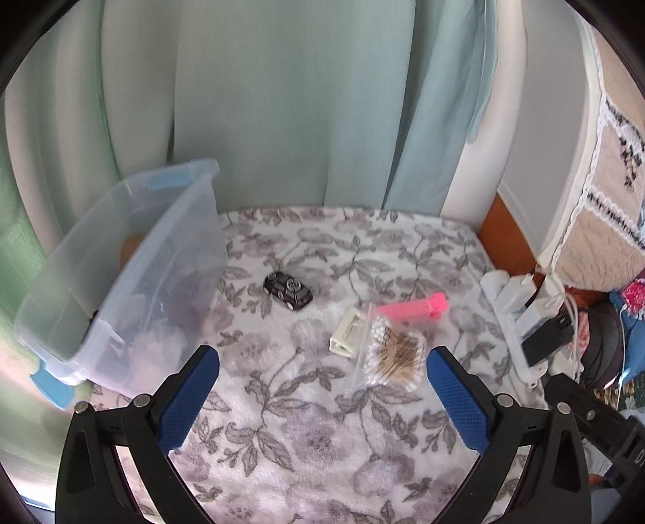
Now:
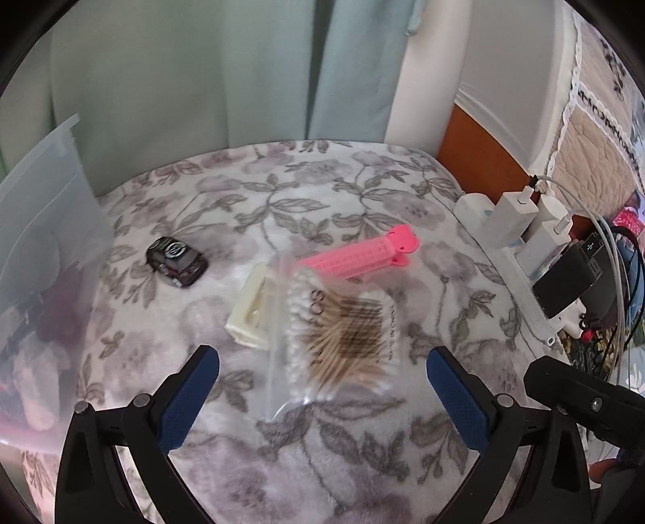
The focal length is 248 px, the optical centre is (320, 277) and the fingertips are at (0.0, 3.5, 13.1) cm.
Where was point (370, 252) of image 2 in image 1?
[417, 308]
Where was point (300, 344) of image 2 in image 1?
[374, 353]
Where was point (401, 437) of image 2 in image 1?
[416, 419]
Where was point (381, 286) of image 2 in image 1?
[420, 329]
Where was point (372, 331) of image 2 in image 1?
[411, 353]
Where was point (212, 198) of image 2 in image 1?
[312, 247]
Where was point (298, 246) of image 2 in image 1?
[373, 296]
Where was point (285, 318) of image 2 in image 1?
[369, 340]
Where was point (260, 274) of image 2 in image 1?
[352, 312]
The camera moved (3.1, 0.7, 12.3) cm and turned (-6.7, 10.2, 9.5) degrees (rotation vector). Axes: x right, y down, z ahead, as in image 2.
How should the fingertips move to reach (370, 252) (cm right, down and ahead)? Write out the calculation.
Same point in image 1: (417, 308)
Lens distortion: too large to triangulate
Depth ~ 18.9 cm
Right of the camera = (x - centre x) * depth / focal length = (370 - 320) * 18.9 / 248 = 3.8 cm
Down from the camera = (y - centre y) * depth / focal length = (252 - 277) * 18.9 / 248 = -1.9 cm
From the fingertips = (right, down, depth) - fingertips = (3.8, -1.9, 18.9) - (0.0, 3.5, 13.1) = (3.8, -5.4, 5.8) cm
Between the fingers? no
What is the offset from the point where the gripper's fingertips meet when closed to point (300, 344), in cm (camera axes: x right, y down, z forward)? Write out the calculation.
Same point in image 1: (374, 353)
Lens distortion: too large to triangulate
Depth ~ 12.1 cm
Right of the camera = (x - centre x) * depth / focal length = (300 - 320) * 12.1 / 248 = -1.0 cm
Down from the camera = (y - centre y) * depth / focal length = (344 - 277) * 12.1 / 248 = 3.3 cm
From the fingertips = (right, down, depth) - fingertips = (-1.0, 3.3, 12.1) - (0.0, 3.5, 13.1) = (-1.0, -0.2, -1.0) cm
Between the fingers? yes
